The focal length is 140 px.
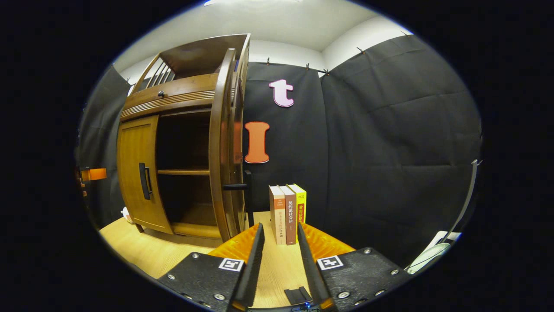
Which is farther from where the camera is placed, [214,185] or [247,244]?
[214,185]

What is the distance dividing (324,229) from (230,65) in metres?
1.409

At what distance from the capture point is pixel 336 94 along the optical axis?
1.023 meters

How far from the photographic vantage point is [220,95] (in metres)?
0.133

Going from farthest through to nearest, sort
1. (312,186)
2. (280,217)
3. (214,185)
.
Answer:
1. (312,186)
2. (280,217)
3. (214,185)

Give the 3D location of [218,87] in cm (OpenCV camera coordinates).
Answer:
(-7.1, -9.5, 13.1)

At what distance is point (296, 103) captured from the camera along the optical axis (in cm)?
107.8

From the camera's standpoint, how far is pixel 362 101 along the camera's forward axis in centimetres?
76.4

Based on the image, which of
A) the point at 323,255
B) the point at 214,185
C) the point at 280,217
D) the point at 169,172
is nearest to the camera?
the point at 323,255

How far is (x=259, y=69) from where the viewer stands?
1010 millimetres

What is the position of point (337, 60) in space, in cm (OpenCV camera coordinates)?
(91.6, -172.0, 146.8)

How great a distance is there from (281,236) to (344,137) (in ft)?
2.904

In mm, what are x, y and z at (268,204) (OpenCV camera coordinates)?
(-78, 406, 1046)

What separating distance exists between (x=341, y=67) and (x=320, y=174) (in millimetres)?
1145

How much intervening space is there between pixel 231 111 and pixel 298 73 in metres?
1.097

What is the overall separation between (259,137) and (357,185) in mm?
810

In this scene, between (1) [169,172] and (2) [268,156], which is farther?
(2) [268,156]

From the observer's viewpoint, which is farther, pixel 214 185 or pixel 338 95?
pixel 338 95

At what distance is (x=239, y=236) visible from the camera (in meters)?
0.108

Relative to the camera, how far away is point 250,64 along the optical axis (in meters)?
0.992

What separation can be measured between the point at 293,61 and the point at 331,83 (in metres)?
1.110

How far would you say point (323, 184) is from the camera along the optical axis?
1.126 m

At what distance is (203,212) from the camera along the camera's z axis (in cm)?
68.1
